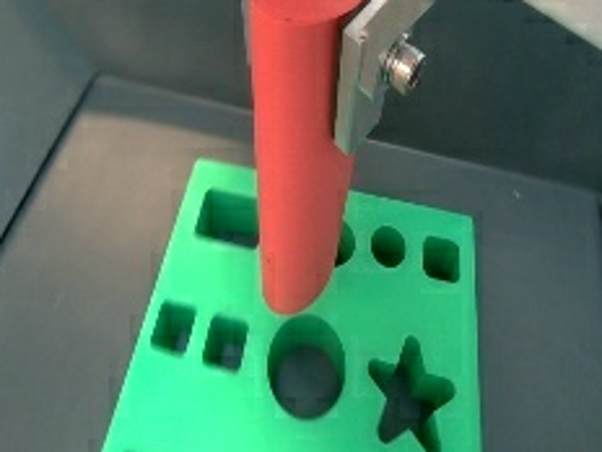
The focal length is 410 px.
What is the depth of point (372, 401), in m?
0.260
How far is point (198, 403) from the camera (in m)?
0.263
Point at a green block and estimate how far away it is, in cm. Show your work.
Location: (390, 341)
Edge pixels: (141, 331), (476, 331)
Apparent span = 476 - 141 = 335 px
Real span ≈ 23.3 cm
Distance from the camera = focal length × real span / apparent span = 410 × 23.3 / 335 = 28.5 cm
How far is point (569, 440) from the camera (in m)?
0.290
